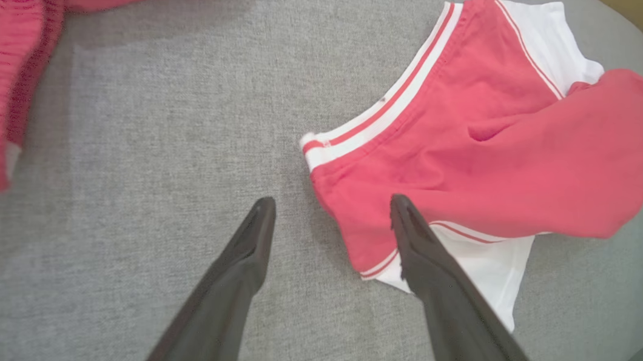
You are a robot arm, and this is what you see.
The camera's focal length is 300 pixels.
[request] What is the depth value of the surface at column 401, row 217? No need to be exact.
[reply] 4 inches
[request] Give me the direct distance from the surface at column 401, row 217 to the surface at column 485, row 250. No need to be exact.
[reply] 5 inches
[request] Is the separation between the surface at column 485, row 250 and the camera under 12 inches? (Y/N)
[reply] Y
[request] am i right that the surface at column 179, row 37 is further from camera than the surface at column 46, row 301
(Y/N)
[reply] Y
[request] distance from camera to the surface at column 89, row 26? No need to be exact.
[reply] 5 inches
